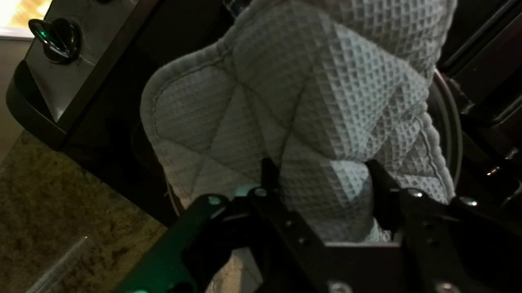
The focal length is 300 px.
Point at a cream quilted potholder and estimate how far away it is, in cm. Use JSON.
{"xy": [252, 110], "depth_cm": 14.8}
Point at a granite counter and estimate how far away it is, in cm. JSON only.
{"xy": [69, 207], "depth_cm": 34.2}
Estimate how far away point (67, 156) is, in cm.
32.2
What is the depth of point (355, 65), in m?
0.122
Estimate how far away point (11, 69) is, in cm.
32.8
